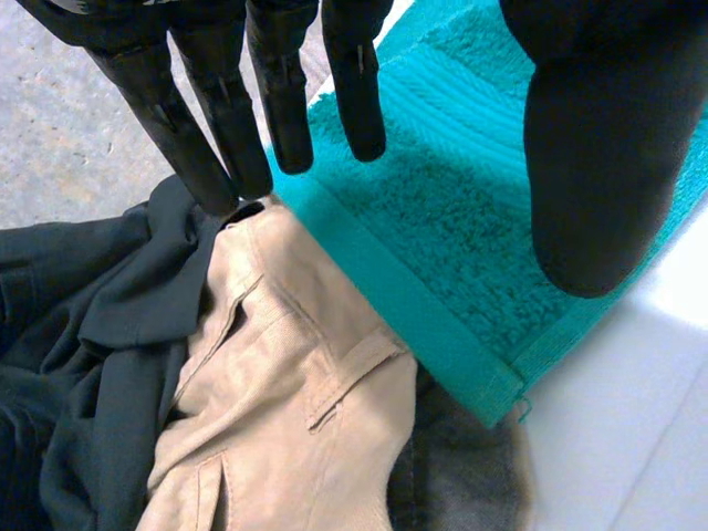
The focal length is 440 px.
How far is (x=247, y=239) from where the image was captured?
203 millimetres

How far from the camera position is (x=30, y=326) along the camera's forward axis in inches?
9.41

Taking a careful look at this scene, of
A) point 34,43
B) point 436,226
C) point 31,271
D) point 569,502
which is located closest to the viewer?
point 569,502

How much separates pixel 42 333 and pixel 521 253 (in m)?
0.25

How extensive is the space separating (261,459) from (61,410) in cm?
13.6

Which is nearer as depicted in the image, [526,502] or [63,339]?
[526,502]

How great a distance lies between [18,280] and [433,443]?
9.17 inches

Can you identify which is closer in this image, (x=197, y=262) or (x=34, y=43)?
(x=197, y=262)

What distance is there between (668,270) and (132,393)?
218mm

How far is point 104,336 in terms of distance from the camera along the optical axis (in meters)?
0.22

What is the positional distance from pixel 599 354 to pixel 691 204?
0.05 meters

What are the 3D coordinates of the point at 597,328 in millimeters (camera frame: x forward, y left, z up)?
(111, -63, -15)

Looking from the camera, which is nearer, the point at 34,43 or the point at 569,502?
the point at 569,502

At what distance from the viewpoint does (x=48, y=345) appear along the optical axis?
0.798 ft

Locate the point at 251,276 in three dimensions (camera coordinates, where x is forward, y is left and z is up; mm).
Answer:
(188, 45, -3)

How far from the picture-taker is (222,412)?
0.592 feet

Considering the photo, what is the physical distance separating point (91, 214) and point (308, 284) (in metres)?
0.45

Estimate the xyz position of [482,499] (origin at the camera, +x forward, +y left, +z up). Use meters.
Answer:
(0.111, -0.033, -0.059)

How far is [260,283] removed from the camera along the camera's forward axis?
0.603ft

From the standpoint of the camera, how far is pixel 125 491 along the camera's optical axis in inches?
7.08

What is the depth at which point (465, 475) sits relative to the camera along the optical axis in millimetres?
116

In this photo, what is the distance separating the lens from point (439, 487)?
118 millimetres

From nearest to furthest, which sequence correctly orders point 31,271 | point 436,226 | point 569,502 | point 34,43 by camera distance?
point 569,502 < point 436,226 < point 31,271 < point 34,43
